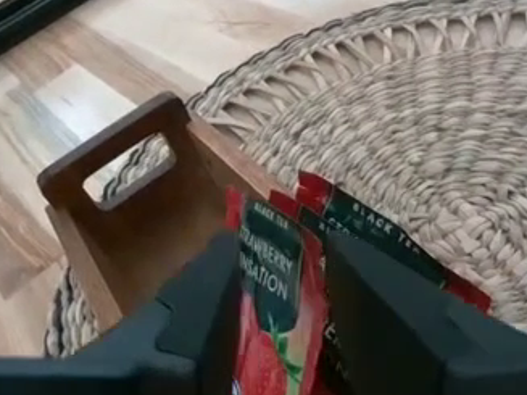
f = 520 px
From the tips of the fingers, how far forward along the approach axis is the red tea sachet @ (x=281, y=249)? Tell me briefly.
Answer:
Approx. 2.0 cm.
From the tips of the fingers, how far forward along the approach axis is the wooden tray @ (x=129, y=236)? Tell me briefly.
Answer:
Approx. 11.7 cm.
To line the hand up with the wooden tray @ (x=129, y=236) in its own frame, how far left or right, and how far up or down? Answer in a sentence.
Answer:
It's 5.8 cm left and 6.3 cm down in the gripper's frame.
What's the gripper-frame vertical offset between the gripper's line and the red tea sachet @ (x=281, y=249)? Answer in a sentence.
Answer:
Go 1.2 cm down.
